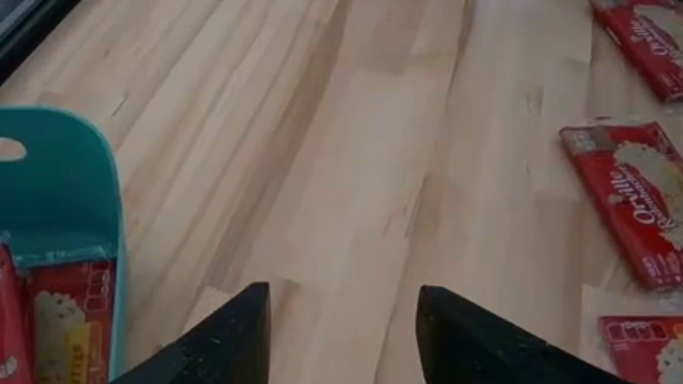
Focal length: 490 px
sideways move needed to align with the red packet located at (680, 244)? Give it in m. right by 0.292
Forward distance along the gripper's axis, fingertips to the red packet located at (680, 244)? Give it in m. Just the number. 0.267
